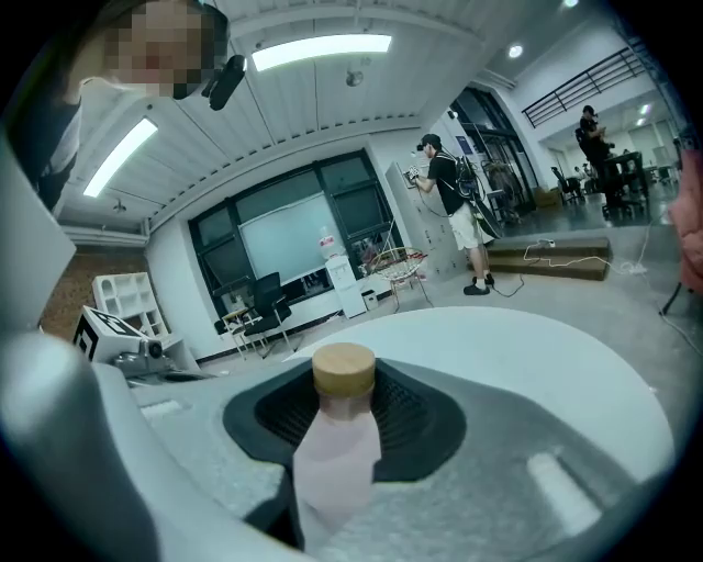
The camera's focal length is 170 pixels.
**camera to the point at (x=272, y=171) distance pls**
2.47 meters

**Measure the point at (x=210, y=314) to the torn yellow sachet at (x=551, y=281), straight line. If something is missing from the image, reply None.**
None

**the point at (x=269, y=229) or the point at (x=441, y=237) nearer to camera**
the point at (x=441, y=237)

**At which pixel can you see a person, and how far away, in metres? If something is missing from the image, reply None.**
(x=455, y=209), 1.43 meters

